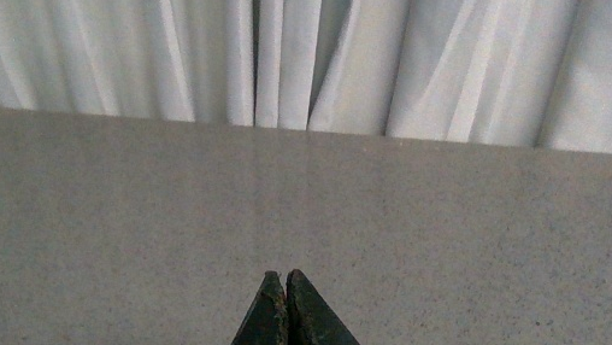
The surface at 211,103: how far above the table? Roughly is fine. 21 millimeters
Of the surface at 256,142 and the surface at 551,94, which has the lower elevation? The surface at 256,142
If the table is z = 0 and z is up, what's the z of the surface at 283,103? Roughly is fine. 38 millimeters
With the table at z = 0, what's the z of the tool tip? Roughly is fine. 232 millimeters
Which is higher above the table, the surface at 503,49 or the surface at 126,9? The surface at 126,9
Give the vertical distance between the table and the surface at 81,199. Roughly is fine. 0 millimeters
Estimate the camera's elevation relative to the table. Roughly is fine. 306 millimeters
